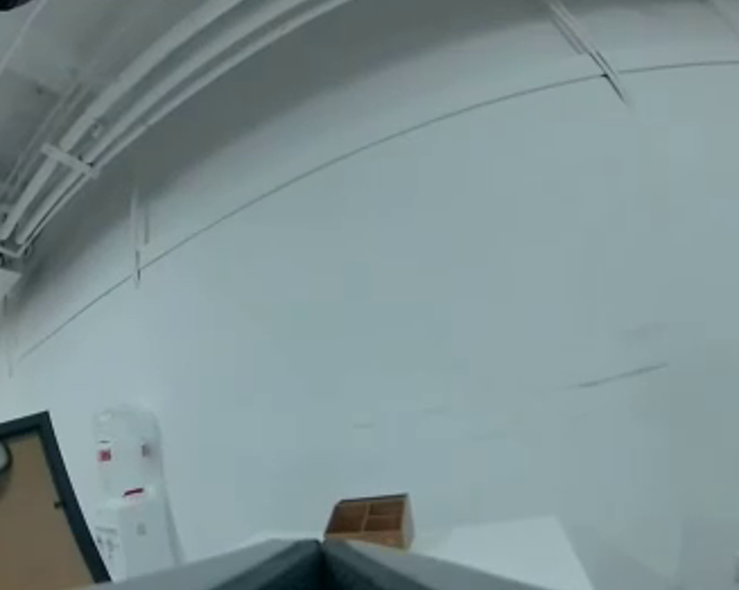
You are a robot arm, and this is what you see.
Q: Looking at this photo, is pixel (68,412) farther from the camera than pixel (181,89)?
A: Yes
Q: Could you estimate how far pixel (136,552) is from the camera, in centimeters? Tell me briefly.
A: Roughly 103 cm from the viewpoint.
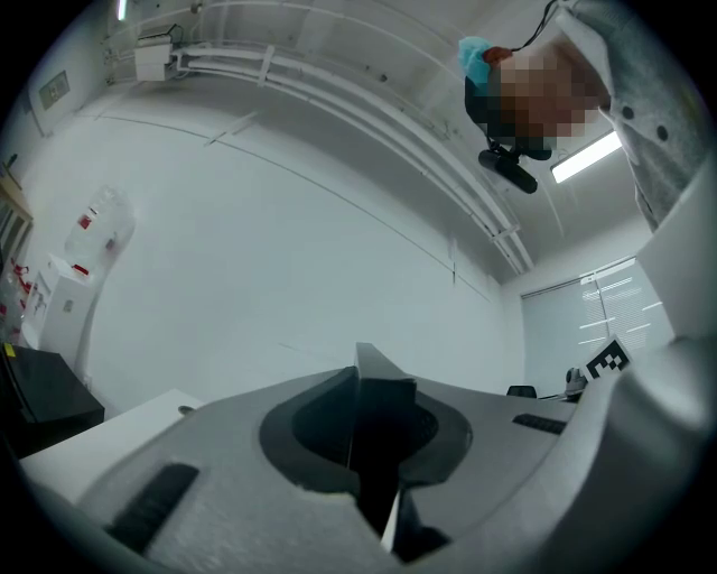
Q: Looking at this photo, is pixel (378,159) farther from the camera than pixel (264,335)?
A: Yes
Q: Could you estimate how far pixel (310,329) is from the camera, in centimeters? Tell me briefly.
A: Roughly 87 cm from the viewpoint.
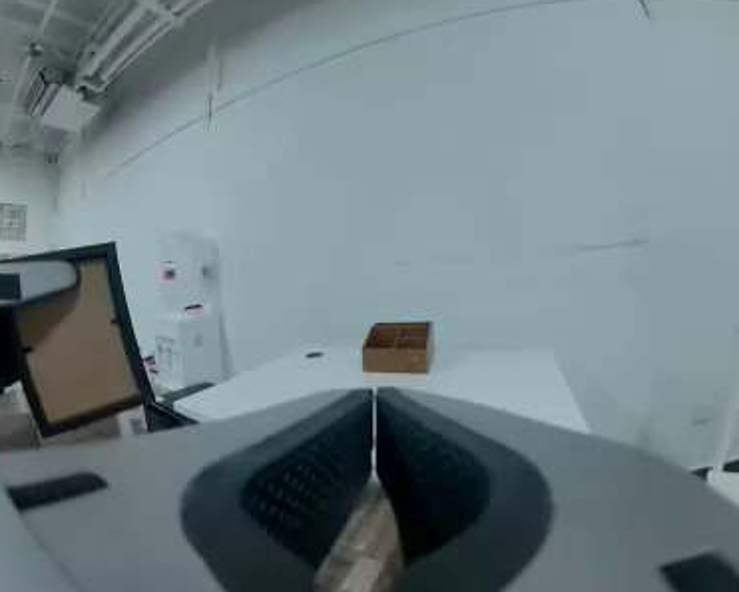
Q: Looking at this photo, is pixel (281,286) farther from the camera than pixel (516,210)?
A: Yes
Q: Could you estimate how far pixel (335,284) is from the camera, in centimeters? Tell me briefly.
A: Roughly 139 cm from the viewpoint.
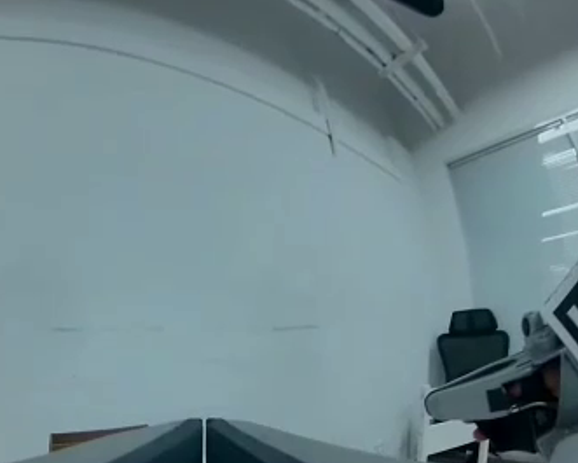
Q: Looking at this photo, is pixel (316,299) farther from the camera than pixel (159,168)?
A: Yes
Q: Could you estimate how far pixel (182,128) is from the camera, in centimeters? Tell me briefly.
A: Roughly 98 cm from the viewpoint.
